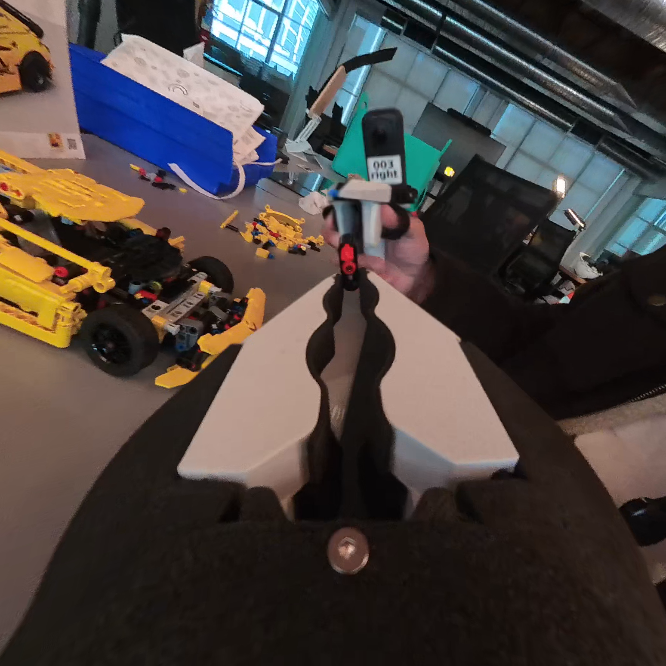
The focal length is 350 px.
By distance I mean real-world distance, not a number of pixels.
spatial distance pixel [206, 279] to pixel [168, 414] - 24 centimeters.
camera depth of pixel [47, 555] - 15 centimeters.
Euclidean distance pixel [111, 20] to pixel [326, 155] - 333 centimeters.
